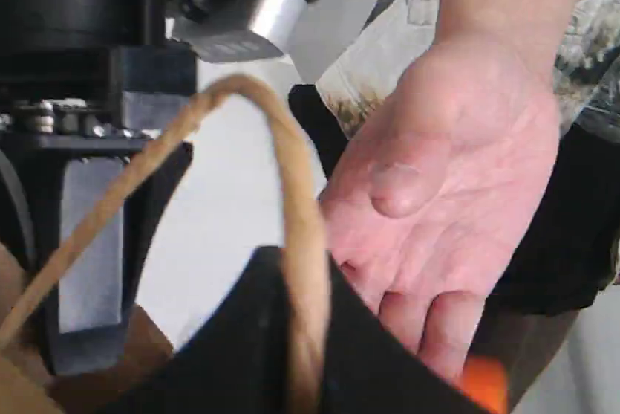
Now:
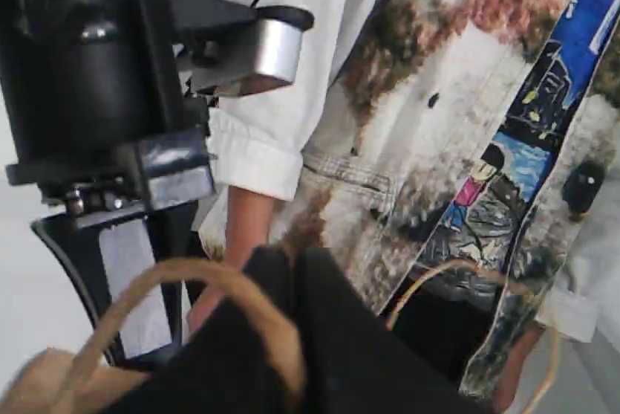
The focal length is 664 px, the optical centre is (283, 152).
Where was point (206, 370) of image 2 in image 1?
on the gripper
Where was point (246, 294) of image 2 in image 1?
on the gripper
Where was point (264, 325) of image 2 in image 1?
on the gripper
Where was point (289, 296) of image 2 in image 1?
on the gripper
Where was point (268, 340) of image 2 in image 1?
on the gripper
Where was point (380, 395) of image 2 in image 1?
on the gripper
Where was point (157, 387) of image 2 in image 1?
on the gripper
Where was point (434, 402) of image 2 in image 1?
on the gripper
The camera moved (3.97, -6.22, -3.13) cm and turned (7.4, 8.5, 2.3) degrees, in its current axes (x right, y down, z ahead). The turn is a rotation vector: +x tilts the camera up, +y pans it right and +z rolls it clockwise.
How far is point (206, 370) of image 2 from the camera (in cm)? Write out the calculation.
Same point in image 1: it moves with the camera, so can't triangulate
Depth ≈ 7.5 cm
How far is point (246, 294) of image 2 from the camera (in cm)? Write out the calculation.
Same point in image 1: it moves with the camera, so can't triangulate
Depth ≈ 9.4 cm
